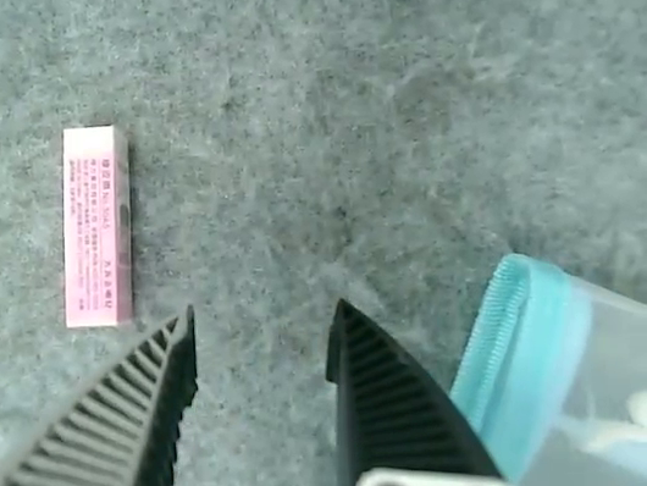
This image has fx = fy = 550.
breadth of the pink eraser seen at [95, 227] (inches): 0.8
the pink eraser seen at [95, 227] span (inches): 2.4
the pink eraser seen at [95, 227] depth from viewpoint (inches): 6.6
